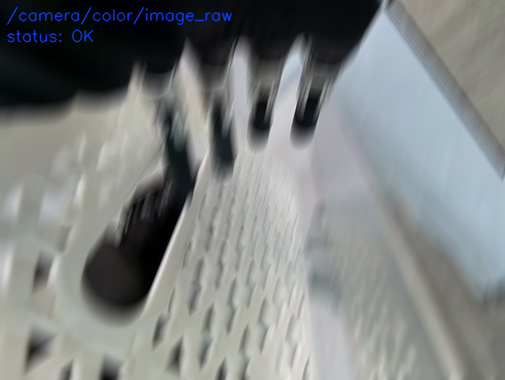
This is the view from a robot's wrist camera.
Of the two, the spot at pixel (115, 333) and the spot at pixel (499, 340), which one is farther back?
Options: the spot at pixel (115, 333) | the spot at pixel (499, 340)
the spot at pixel (499, 340)
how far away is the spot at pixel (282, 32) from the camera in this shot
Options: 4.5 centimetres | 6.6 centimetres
6.6 centimetres
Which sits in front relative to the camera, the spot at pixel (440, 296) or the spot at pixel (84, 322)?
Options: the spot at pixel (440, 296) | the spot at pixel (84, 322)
the spot at pixel (84, 322)
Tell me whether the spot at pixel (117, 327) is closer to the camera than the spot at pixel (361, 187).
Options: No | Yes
Yes
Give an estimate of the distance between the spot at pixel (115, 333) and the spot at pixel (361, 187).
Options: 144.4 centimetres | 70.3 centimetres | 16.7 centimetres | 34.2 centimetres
16.7 centimetres
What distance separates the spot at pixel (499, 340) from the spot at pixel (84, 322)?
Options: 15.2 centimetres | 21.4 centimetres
21.4 centimetres
